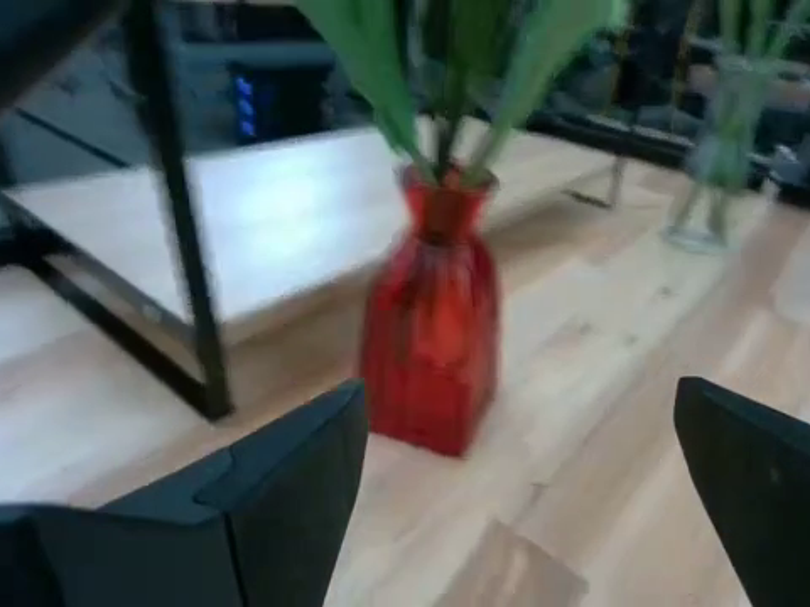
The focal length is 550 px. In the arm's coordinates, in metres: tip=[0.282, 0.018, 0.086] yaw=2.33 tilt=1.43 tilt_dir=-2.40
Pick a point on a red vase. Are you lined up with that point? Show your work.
Red vase: at (429, 348)
Going straight down, the gripper lands: below the image
Gap right in the image ≈ -0.021 m
Gap up in the image ≈ 0.089 m
Image right, in the arm's axes = (cos(yaw), sin(yaw)) = (cos(2.33), sin(2.33)) = (-0.688, 0.725)
Image up, in the arm's axes = (-sin(yaw), cos(yaw)) = (-0.725, -0.688)
Move = gap right × image right + gap up × image up = -0.021 × (-0.688, 0.725) + 0.089 × (-0.725, -0.688) = (-0.050, -0.076) m
Goal = tip + move = (0.282, 0.018) + (-0.050, -0.076) = (0.232, -0.058) m
Length of the move = √((-0.050)² + (-0.076)²) = 0.091 m
Lined up (within 0.02 m)? 0.091 ≥ 0.02, so no
